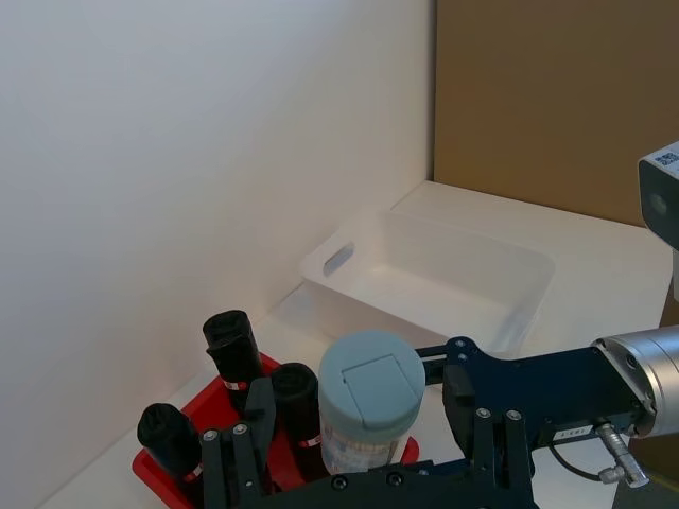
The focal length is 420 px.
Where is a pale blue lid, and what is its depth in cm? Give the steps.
Pixel: (371, 375)
Endpoints: (371, 331), (371, 441)
Apparent size = 441 - 331 = 110 px
True size ~ 4.9 cm
Depth = focal length * true size / apparent size = 420 * 4.9 / 110 = 18.7 cm
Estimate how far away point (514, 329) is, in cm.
58.7
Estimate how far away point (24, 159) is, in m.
0.359
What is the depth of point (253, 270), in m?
0.621
